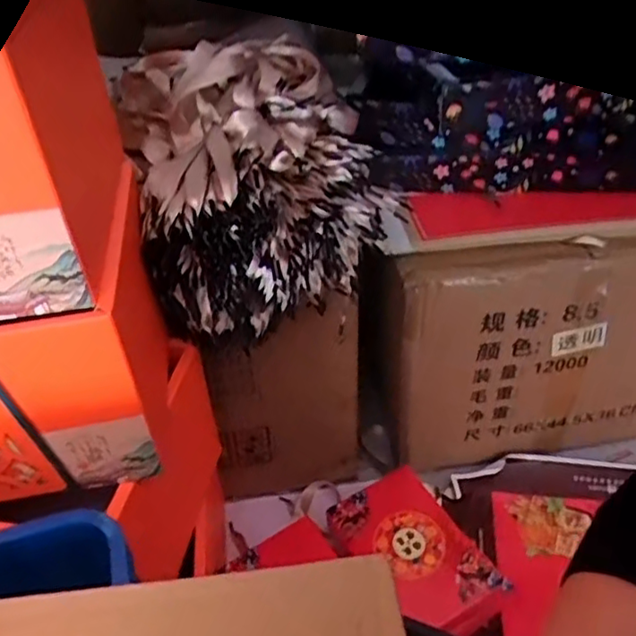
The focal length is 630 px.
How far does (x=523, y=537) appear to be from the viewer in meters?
0.865

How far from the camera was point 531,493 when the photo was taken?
93.1 centimetres

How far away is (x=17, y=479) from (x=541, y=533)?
2.217 feet

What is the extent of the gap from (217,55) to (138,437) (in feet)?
1.324

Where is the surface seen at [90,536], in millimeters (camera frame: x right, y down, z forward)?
(-165, 159, 457)

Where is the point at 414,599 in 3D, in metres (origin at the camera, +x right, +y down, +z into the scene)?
(0.113, 0.329, 0.737)

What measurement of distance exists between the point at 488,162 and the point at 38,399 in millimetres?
570

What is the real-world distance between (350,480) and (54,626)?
2.280 ft

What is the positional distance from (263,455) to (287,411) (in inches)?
3.80

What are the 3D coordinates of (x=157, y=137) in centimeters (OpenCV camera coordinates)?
(-16.8, -18.8, 65.9)

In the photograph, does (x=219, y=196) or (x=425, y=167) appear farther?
(x=425, y=167)

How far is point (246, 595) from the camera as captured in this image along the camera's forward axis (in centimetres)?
31.3

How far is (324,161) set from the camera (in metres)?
0.598

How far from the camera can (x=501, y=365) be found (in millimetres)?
823

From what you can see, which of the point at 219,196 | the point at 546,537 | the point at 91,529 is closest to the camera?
the point at 91,529

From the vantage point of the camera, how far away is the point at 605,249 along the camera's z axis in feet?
2.403

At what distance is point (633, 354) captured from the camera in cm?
85.6

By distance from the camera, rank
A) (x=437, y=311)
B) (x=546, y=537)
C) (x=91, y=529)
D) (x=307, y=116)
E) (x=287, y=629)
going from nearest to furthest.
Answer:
1. (x=287, y=629)
2. (x=91, y=529)
3. (x=307, y=116)
4. (x=437, y=311)
5. (x=546, y=537)

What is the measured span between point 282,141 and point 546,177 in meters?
0.387

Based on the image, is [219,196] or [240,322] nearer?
[219,196]

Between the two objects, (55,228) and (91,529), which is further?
(91,529)

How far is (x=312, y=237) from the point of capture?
58.4cm

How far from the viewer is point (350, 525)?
2.673 feet
